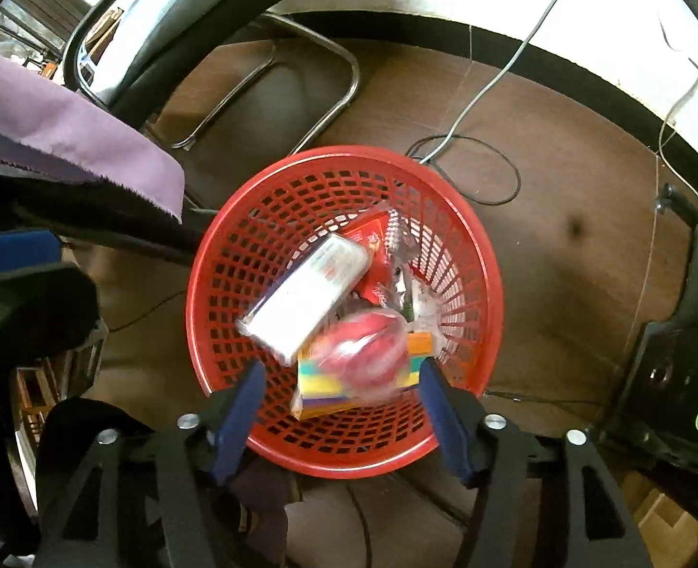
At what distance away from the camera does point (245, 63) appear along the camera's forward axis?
84.5 centimetres

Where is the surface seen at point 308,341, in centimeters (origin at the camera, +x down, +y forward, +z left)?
(4.0, 20.2, 2.8)

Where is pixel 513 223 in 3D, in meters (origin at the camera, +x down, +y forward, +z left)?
(-0.120, 0.516, -0.326)

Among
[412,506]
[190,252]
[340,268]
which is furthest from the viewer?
[412,506]

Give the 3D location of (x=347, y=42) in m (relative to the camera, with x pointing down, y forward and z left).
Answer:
(-0.775, 0.721, 0.000)

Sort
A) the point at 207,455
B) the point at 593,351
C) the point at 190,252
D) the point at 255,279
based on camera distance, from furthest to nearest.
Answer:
the point at 593,351 > the point at 190,252 > the point at 255,279 > the point at 207,455

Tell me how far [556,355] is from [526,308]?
114mm

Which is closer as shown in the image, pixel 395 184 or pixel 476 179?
pixel 395 184

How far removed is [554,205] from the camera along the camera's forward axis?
49.3 cm

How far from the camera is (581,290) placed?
1.490ft

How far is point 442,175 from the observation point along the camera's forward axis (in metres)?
0.57

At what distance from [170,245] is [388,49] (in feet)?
2.73

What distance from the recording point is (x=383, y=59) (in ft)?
2.19

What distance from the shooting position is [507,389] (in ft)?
1.56

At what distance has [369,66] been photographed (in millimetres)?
677

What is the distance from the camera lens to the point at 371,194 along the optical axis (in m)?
0.22

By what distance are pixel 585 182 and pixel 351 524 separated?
925 millimetres

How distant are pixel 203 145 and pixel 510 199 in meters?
0.90

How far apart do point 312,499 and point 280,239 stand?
24.18 inches

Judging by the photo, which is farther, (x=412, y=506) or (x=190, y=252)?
(x=412, y=506)

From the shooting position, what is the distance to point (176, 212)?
0.19 m

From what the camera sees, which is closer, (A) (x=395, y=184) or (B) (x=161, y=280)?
(A) (x=395, y=184)

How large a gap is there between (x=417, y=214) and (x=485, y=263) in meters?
0.07
